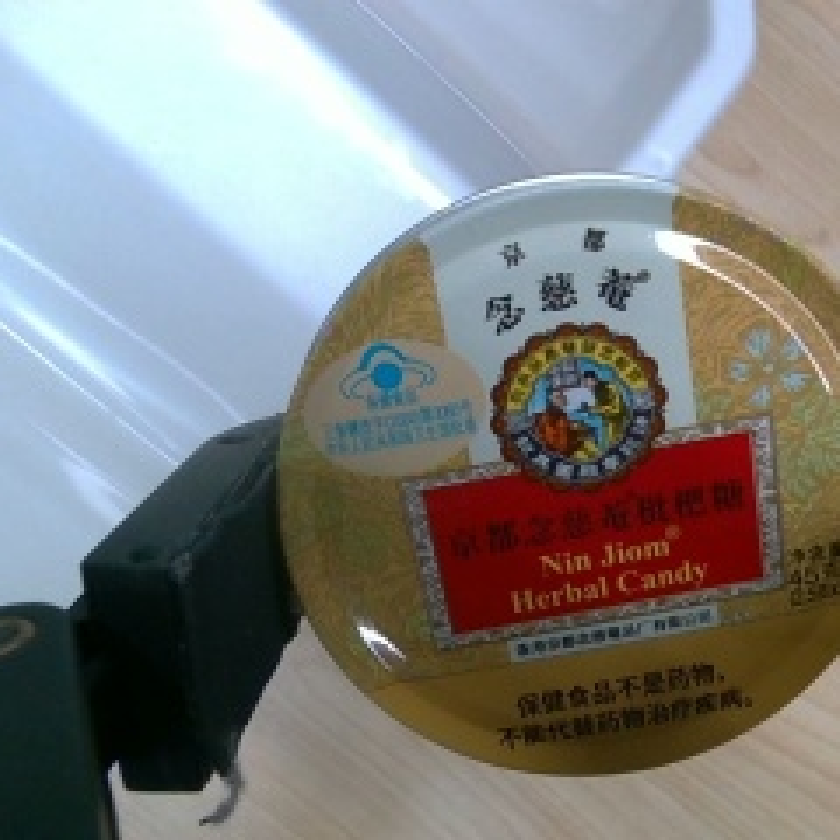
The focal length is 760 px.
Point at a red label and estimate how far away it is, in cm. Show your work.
Location: (547, 551)
Edges: (434, 566), (758, 507)
Size in pixels = √((758 - 434)² + (566 - 507)²) = 329 px
True size ≈ 3.5 cm
Depth = focal length · true size / size in pixels = 760 · 3.5 / 329 = 8.1 cm
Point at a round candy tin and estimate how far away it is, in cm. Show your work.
Location: (593, 446)
Edges: (456, 746), (723, 211)
Size in pixels = √((723 - 456)² + (746 - 211)²) = 598 px
True size ≈ 6.4 cm
Depth = focal length · true size / size in pixels = 760 · 6.4 / 598 = 8.1 cm
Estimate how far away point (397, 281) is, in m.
0.074
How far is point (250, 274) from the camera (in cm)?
23.8
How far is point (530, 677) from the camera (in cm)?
8.3
